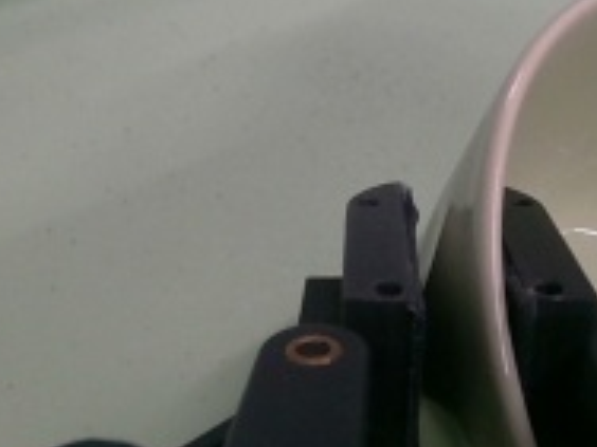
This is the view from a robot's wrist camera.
The depth of the surface at [30, 217] is 12.4 cm.
The depth of the surface at [239, 277] is 13.2 cm.
The depth of the surface at [122, 17] is 14.5 cm.
